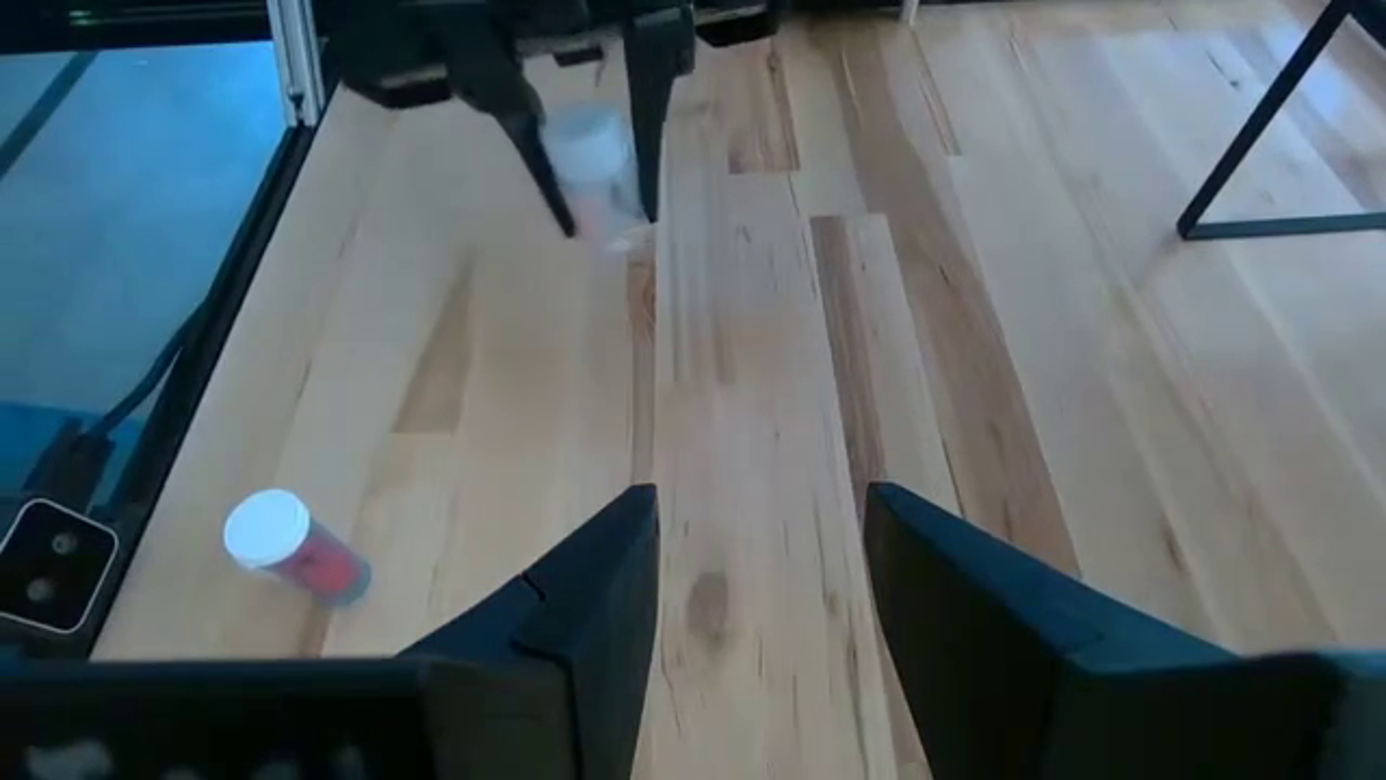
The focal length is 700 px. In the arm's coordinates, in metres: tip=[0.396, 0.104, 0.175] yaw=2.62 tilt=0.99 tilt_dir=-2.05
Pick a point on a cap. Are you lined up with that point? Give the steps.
Cap: at (267, 521)
Going straight down, the gripper lands at: (764, 734)
Gap right in the picture ≈ -0.172 m
Gap up in the picture ≈ 0.056 m
Picture right, in the arm's axes = (cos(yaw), sin(yaw)) = (cos(2.62), sin(2.62)) = (-0.867, 0.498)
Picture up, in the arm's axes = (-sin(yaw), cos(yaw)) = (-0.498, -0.867)
Move = gap right × picture right + gap up × picture up = -0.172 × (-0.867, 0.498) + 0.056 × (-0.498, -0.867) = (0.121, -0.134) m
Goal = tip + move = (0.396, 0.104) + (0.121, -0.134) = (0.517, -0.030) m
Distance to move = √(0.121² + (-0.134)²) = 0.181 m
Lined up (within 0.02 m)? 0.181 ≥ 0.02, so no
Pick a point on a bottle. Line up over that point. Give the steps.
Bottle: at (585, 133)
Going straight down, the gripper lands at: (764, 734)
Gap right in the picture ≈ -0.066 m
Gap up in the picture ≈ 0.204 m
Picture right, in the arm's axes = (cos(yaw), sin(yaw)) = (cos(2.62), sin(2.62)) = (-0.867, 0.498)
Picture up, in the arm's axes = (-sin(yaw), cos(yaw)) = (-0.498, -0.867)
Move = gap right × picture right + gap up × picture up = -0.066 × (-0.867, 0.498) + 0.204 × (-0.498, -0.867) = (-0.044, -0.210) m
Goal = tip + move = (0.396, 0.104) + (-0.044, -0.210) = (0.352, -0.106) m
Distance to move = √((-0.044)² + (-0.210)²) = 0.215 m
Lined up to begin with (within 0.02 m)? 0.215 ≥ 0.02, so no
